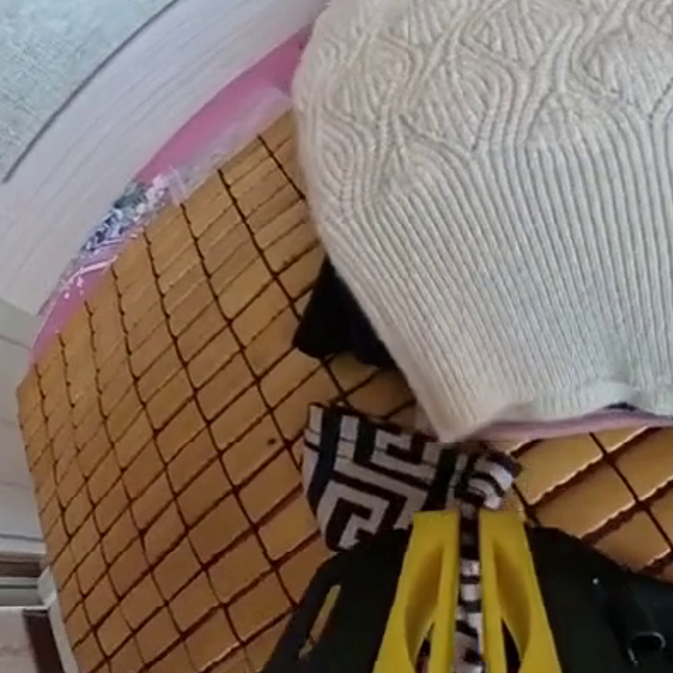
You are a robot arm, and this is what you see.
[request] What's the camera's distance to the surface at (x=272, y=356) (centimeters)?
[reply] It's 29.7 cm away.
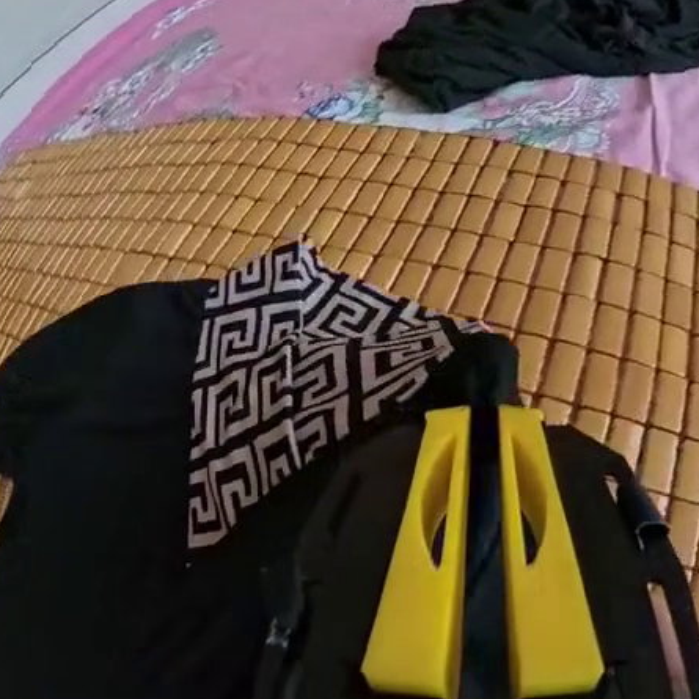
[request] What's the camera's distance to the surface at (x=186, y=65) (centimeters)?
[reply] It's 61.7 cm away.
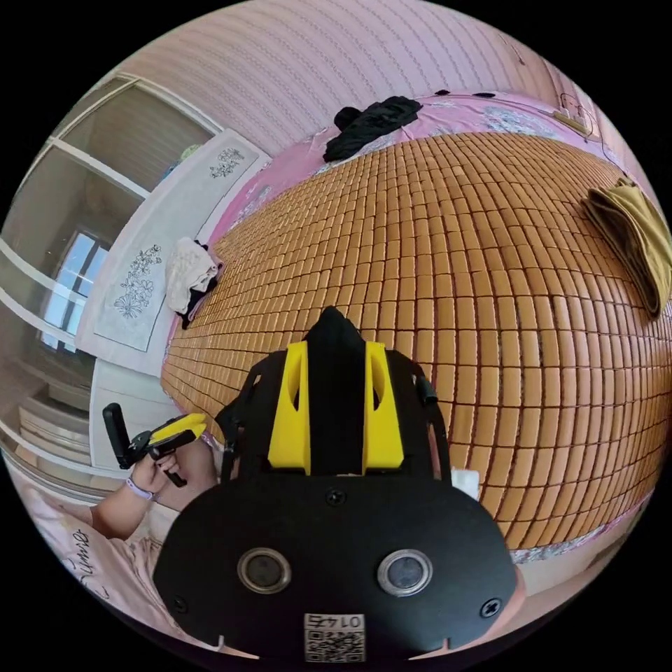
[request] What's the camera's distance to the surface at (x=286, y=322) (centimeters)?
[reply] It's 31.1 cm away.
